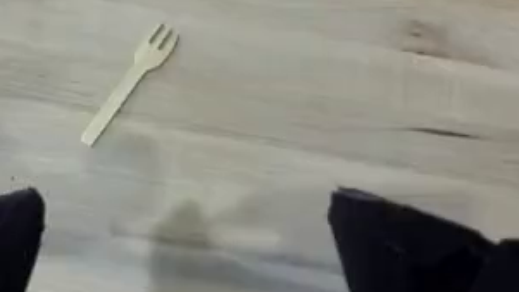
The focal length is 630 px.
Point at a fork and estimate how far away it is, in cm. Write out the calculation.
Position in the image: (154, 49)
Edge pixels: (82, 132), (172, 30)
Apparent span = √((172 − 82)² + (132 − 30)²) = 136 px
Physical span ≈ 10.6 cm
Distance from the camera = focal length × physical span ÷ apparent span = 630 × 10.6 ÷ 136 = 49.1 cm
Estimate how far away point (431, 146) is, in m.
0.485
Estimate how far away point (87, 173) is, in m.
0.490
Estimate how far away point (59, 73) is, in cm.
49.6
